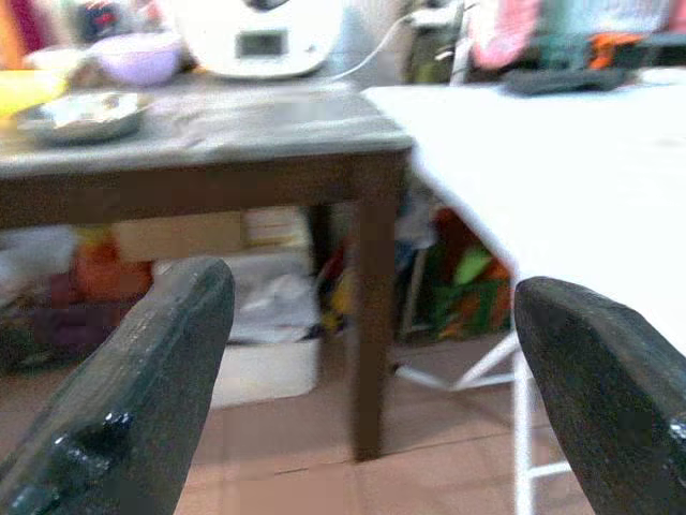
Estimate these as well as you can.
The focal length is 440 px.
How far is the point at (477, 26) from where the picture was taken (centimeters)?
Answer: Depth: 78 centimeters.
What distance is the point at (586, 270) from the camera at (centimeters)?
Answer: That's 30 centimeters.
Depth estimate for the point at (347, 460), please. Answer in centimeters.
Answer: Approximately 92 centimeters.
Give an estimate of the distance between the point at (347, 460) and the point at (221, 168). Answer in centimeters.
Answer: Around 69 centimeters, point to point.
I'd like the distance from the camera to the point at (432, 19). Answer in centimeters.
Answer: The camera is 89 centimeters from the point at (432, 19).
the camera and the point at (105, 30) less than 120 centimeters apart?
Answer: Yes.
